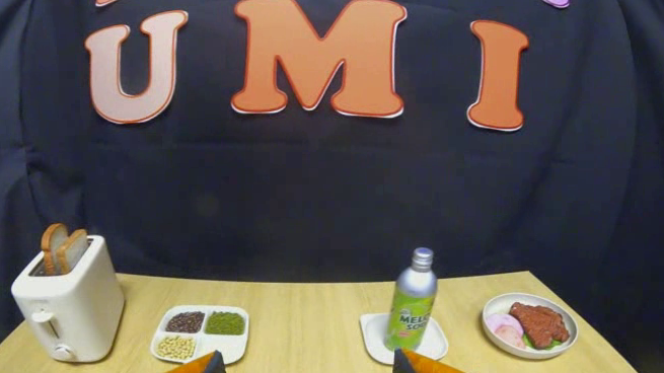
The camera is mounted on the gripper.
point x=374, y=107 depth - 0.689 m
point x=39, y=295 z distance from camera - 0.298 m
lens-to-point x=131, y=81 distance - 0.647 m
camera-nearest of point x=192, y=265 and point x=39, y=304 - point x=39, y=304
